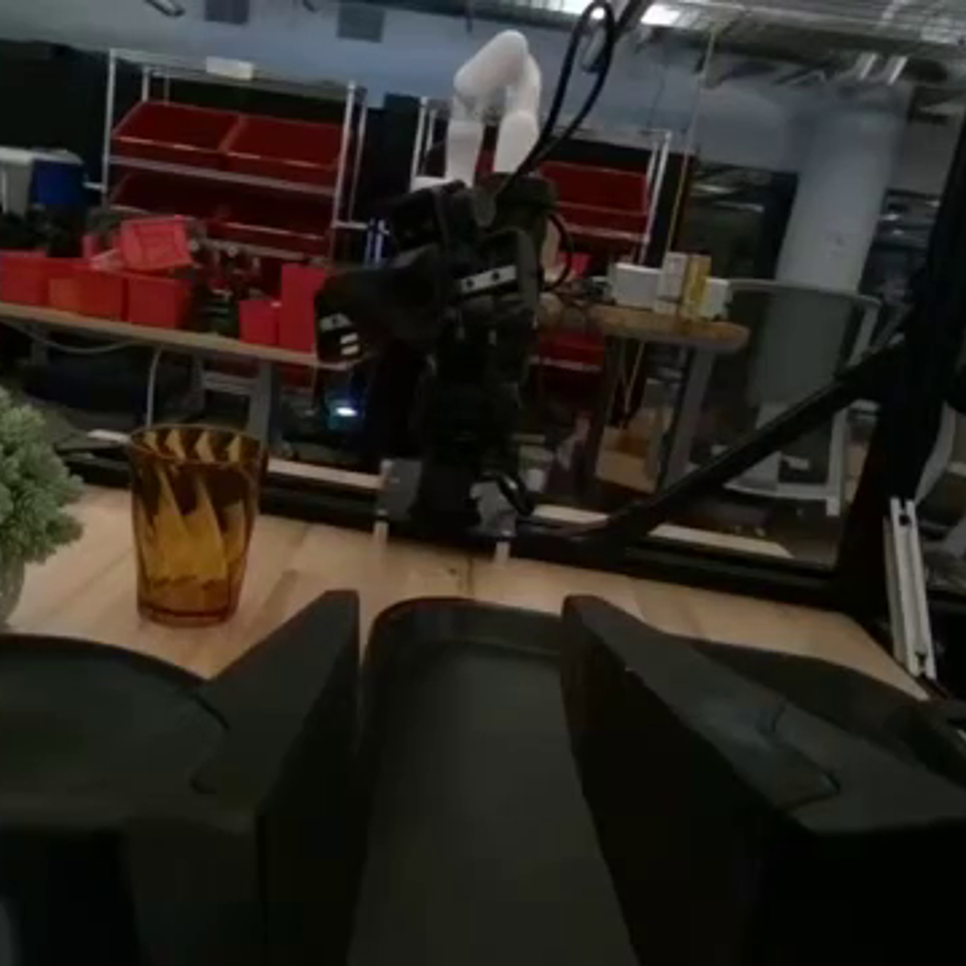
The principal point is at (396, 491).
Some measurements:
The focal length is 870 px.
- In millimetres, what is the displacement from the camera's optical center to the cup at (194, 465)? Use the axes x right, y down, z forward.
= [-122, -16, 527]
